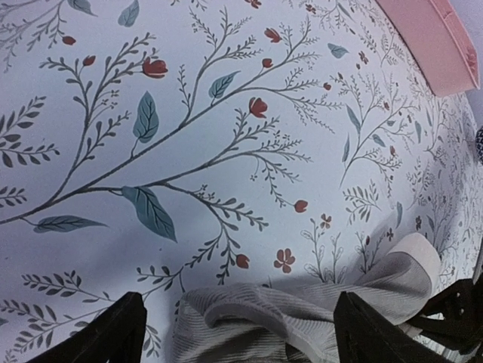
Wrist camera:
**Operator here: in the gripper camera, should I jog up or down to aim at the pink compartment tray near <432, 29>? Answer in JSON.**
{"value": "up"}

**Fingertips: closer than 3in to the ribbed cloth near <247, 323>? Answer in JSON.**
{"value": true}

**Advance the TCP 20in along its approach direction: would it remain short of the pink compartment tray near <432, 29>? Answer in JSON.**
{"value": false}

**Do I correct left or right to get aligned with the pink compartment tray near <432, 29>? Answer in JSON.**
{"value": "right"}

